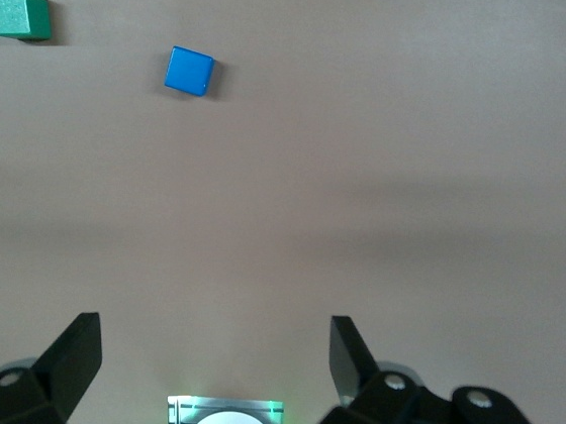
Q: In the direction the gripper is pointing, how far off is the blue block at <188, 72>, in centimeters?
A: 33.6 centimeters in the pointing direction.
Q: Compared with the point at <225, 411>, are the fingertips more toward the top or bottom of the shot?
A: The fingertips are closer to the top edge than the point at <225, 411>.
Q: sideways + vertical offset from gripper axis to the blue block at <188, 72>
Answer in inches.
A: You'd move 2.2 inches to the left and 6.2 inches up.
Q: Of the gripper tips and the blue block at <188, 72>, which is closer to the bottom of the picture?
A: The gripper tips are closer to the bottom edge than the blue block at <188, 72>.
